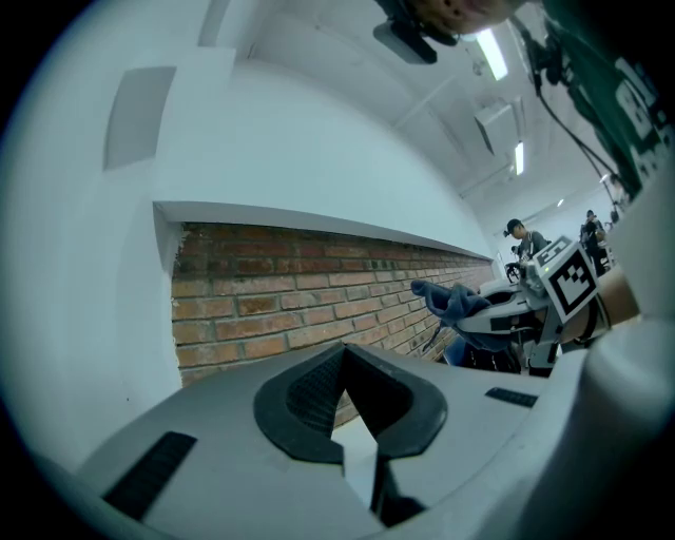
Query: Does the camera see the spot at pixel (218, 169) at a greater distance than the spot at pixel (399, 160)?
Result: No.
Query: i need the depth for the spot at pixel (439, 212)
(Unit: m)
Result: 1.141
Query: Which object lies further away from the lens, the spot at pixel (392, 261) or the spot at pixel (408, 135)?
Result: spot at pixel (408, 135)
